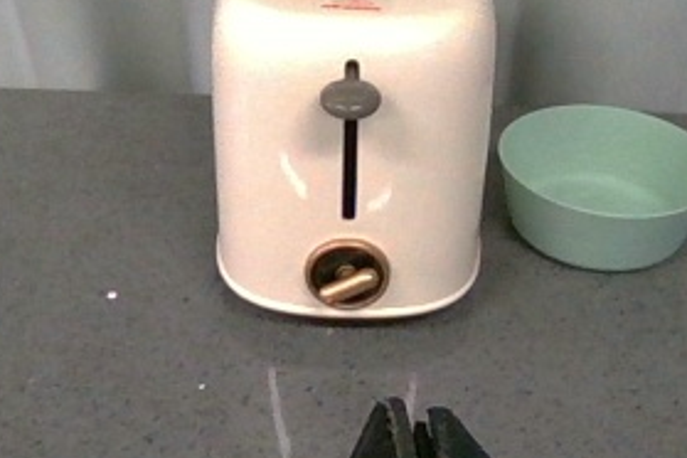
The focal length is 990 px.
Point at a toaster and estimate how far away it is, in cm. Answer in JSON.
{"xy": [353, 82], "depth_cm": 39.6}
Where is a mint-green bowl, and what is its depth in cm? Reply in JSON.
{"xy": [609, 188], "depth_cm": 59.7}
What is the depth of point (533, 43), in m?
0.70
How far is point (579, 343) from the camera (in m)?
0.49
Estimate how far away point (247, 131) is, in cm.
43.5
